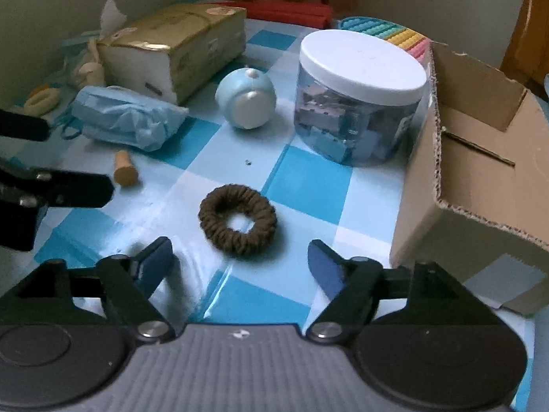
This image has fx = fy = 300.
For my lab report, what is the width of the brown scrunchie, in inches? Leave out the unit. 1.8
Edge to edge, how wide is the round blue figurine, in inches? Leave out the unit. 1.7
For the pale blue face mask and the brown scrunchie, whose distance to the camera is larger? pale blue face mask
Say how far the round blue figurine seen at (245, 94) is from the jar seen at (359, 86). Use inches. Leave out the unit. 3.2
